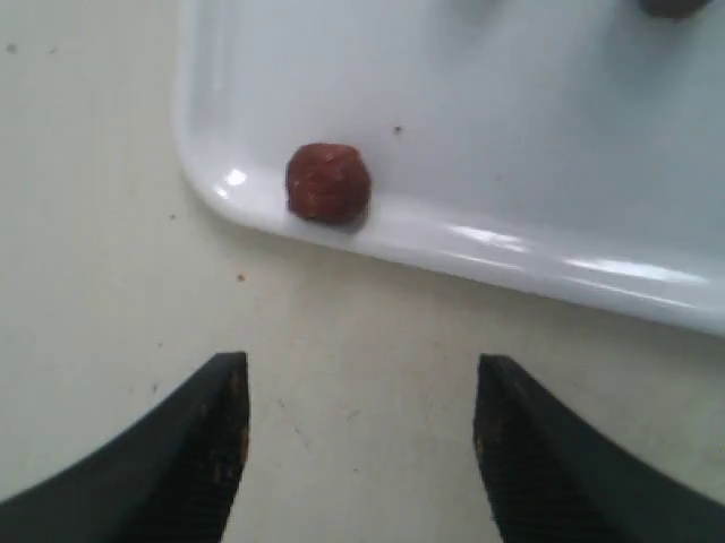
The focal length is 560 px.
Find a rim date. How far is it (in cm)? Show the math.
Pixel: (326, 182)
Edges: (286, 176), (370, 191)
Apparent span = sqrt((370 - 286)^2 + (191 - 176)^2) = 85 px
True span: about 2.7 cm
Distance = focal length * true span / apparent span = 560 * 2.7 / 85 = 17.8 cm
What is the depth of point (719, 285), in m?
0.166
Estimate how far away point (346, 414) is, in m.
0.220
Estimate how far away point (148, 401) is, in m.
0.249
